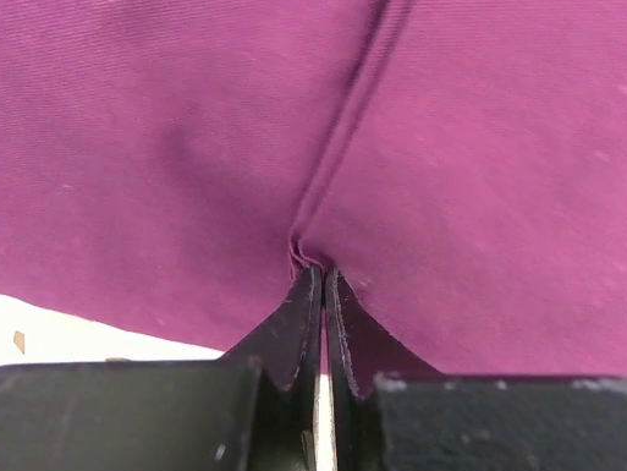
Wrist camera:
**Question:** From the camera, how far is the cloth near column 174, row 105? Use cm. Leave out the unit.
**Answer:** 12.9

**Question:** How far is the spot at column 390, row 280 away from the cloth near column 174, row 105? Use cm. Leave out the unit.
**Answer:** 8.1

**Question:** Depth estimate for the spot at column 182, row 67, please. Use cm. Leave out the unit.
**Answer:** 12.3

**Question:** How far off is the spot at column 397, row 181 from whoever took this picture? Use cm. Leave out the unit.
**Answer:** 13.3

**Question:** Give me the depth of the spot at column 443, row 94. Use cm. Leave out the unit.
**Answer:** 12.0

**Question:** How much distance lies between the spot at column 397, row 181 and the spot at column 370, row 27, point to point? Use cm. Leave out the unit.
**Answer:** 4.1

**Question:** From the camera, how far is the spot at column 319, row 54? Use cm. Leave out the unit.
**Answer:** 11.8

**Question:** Which sits further from the lens, the spot at column 370, row 27 or the spot at column 390, row 280?
**Answer:** spot at column 390, row 280

